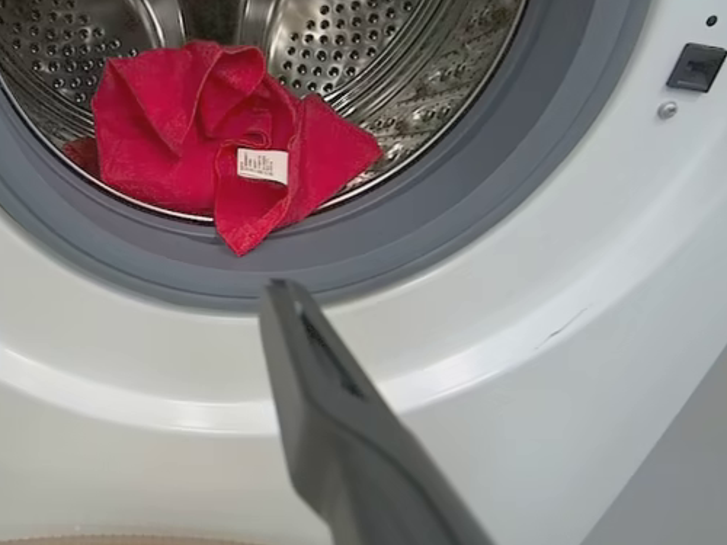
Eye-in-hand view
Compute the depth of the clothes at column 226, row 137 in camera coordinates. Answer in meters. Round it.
0.41 m
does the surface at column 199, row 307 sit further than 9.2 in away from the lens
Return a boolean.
true
